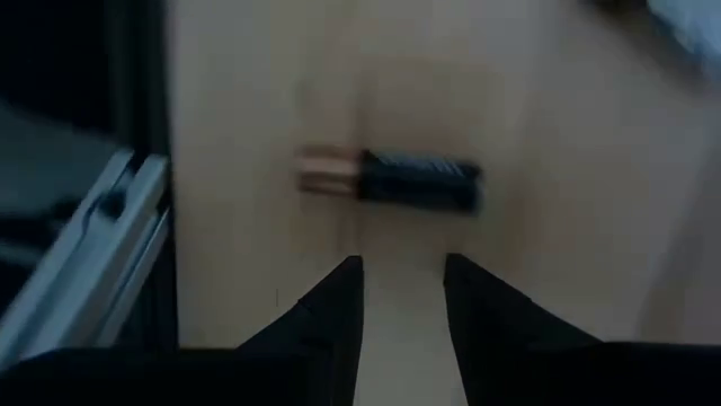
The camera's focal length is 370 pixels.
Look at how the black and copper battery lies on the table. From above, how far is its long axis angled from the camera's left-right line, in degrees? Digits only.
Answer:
4
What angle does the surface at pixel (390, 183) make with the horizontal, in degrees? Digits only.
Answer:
7
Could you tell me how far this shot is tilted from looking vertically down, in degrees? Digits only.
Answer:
18
